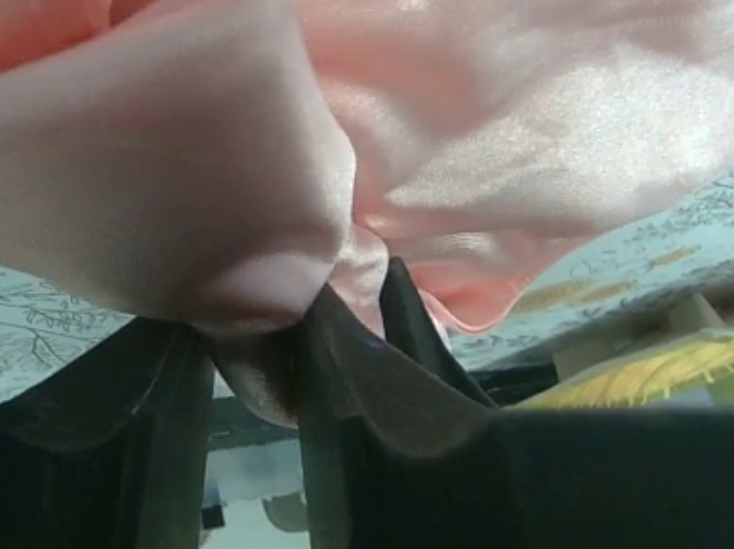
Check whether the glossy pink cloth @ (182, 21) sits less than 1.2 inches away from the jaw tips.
no

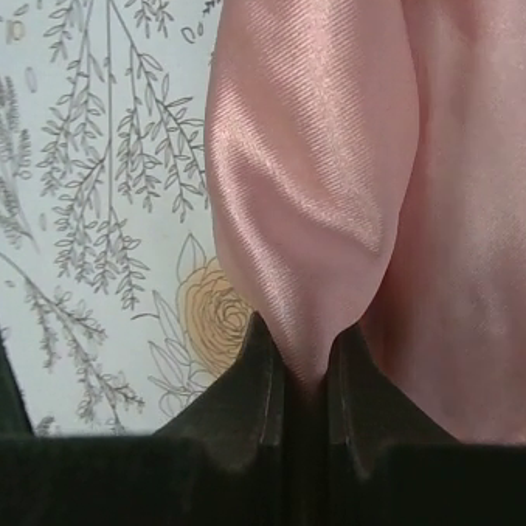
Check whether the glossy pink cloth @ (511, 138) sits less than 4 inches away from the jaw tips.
yes

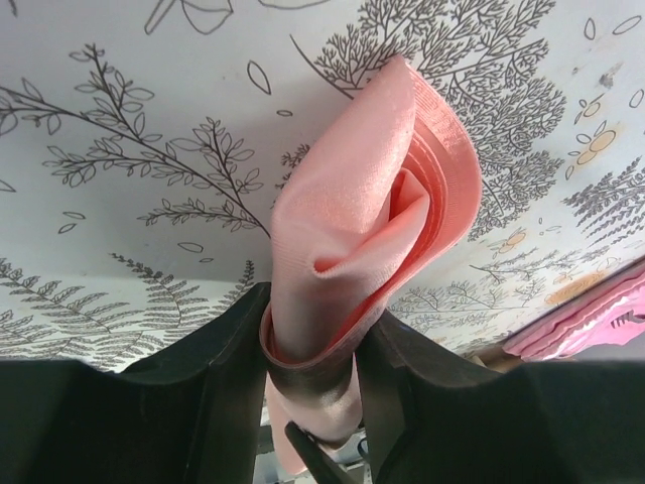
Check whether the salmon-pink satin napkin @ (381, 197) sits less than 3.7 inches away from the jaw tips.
yes

